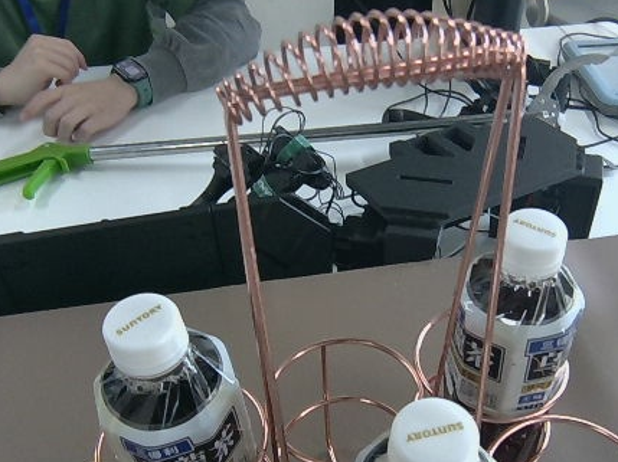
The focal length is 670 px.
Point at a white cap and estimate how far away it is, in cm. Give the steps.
Position in the image: (147, 340)
Edges: (130, 296), (160, 372)
Apparent span = √((160 - 130)² + (372 - 296)²) = 82 px
Actual span ≈ 3.6 cm
Distance from the camera = focal length × actual span / apparent span = 670 × 3.6 / 82 = 29.4 cm
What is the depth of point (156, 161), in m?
0.815
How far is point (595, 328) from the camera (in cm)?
52.8
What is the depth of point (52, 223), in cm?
73.1
